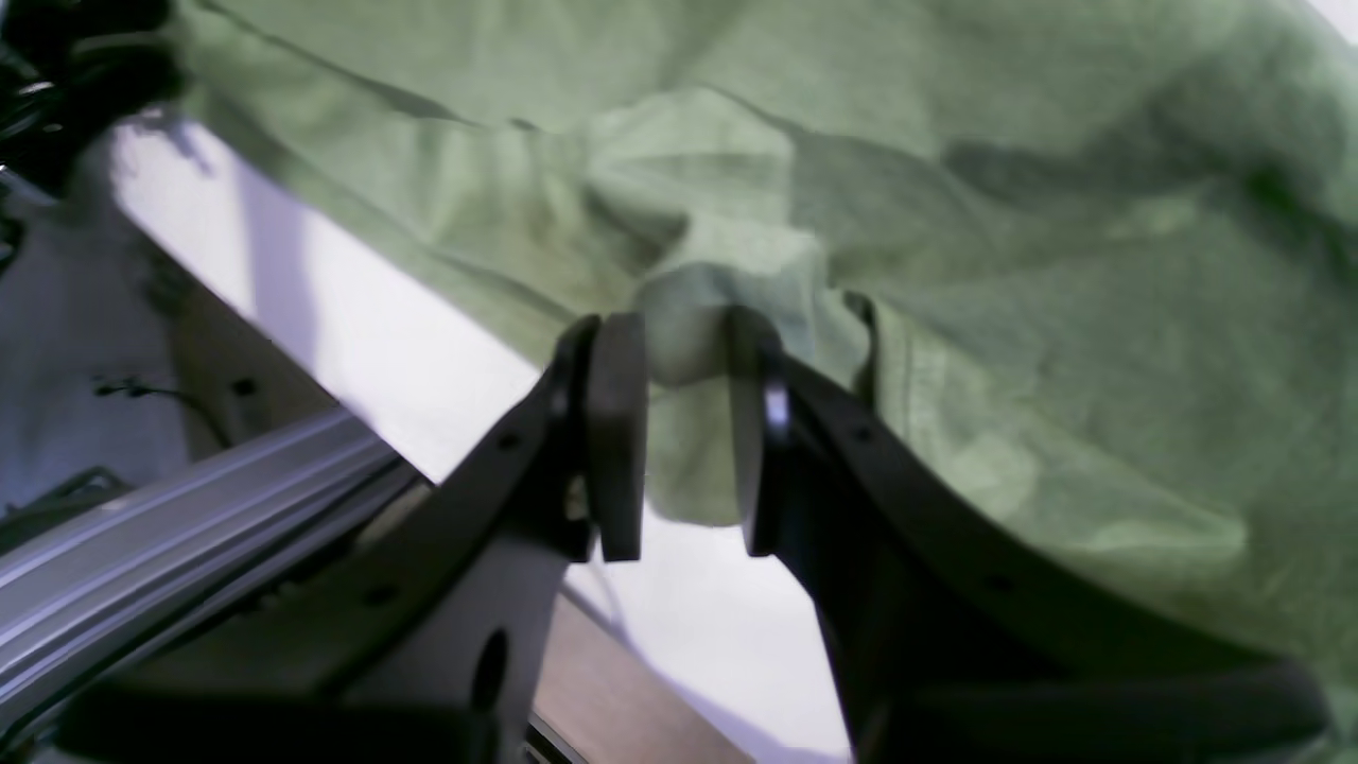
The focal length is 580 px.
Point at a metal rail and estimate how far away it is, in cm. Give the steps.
Pixel: (180, 553)
Edges: (136, 490), (214, 613)
Size in the image = sqrt((214 - 136)^2 + (613 - 490)^2) = 146 px
Actual size: about 8.0 cm
Depth = focal length * actual size / size in the image = 580 * 8.0 / 146 = 31.8 cm
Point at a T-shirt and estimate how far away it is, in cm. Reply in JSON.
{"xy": [956, 264], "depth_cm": 12.8}
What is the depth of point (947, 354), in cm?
13.2
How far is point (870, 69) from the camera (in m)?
0.127
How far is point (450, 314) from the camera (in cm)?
23.5
